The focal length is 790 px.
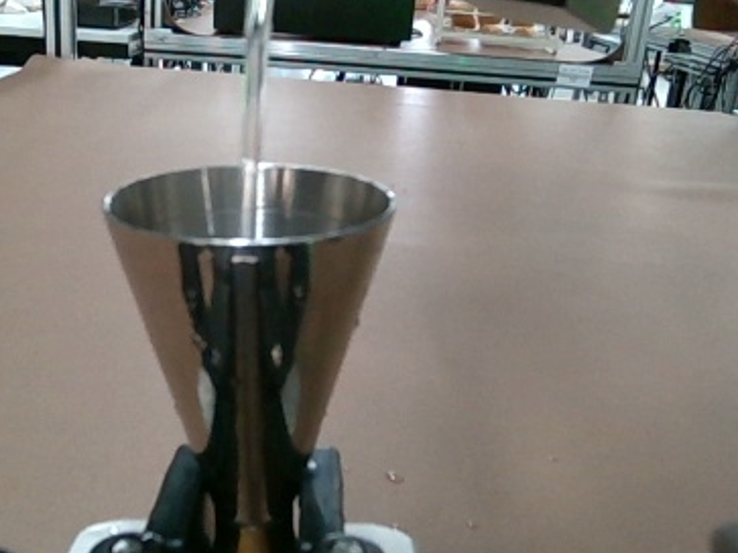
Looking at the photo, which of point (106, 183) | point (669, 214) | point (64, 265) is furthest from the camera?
point (669, 214)

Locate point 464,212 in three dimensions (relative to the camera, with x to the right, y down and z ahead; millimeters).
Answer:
(80, -55, 673)

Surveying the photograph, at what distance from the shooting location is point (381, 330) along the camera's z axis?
0.447 meters

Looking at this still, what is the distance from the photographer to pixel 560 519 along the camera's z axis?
31.2cm

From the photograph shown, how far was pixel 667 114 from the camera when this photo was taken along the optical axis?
1239mm

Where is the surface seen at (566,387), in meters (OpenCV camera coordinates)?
(0.098, 0.055, 0.407)

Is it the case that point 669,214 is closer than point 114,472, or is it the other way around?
point 114,472

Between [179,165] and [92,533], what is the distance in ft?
2.024

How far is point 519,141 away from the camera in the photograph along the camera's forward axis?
3.166ft

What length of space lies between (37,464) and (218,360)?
23.3 cm

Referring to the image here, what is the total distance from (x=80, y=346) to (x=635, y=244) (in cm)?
43.2

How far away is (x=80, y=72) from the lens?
45.76 inches

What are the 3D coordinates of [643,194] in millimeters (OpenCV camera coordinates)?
(263, -80, 777)

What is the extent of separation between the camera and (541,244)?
61.2 cm

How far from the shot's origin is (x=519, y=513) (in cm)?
31.3

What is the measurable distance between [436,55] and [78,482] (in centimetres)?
168.3

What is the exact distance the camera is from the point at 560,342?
0.454 metres

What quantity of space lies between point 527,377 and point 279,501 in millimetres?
301

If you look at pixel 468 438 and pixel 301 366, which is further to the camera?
pixel 468 438

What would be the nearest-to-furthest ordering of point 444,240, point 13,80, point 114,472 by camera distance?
point 114,472
point 444,240
point 13,80

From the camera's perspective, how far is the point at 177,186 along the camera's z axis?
0.426 ft

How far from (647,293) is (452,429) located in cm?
23.7

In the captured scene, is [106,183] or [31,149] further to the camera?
[31,149]
